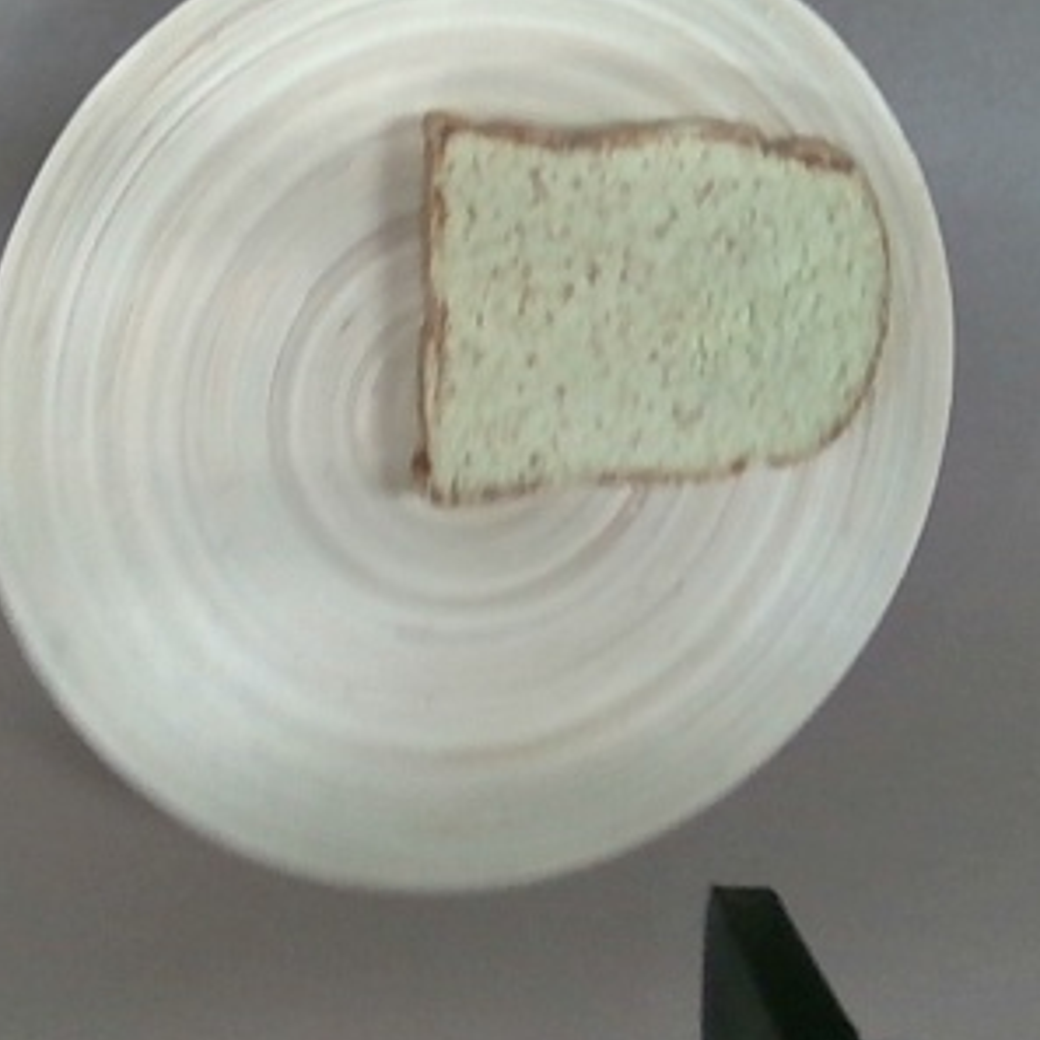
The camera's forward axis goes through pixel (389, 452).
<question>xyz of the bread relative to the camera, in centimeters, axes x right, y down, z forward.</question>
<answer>(8.0, -4.3, 40.9)</answer>
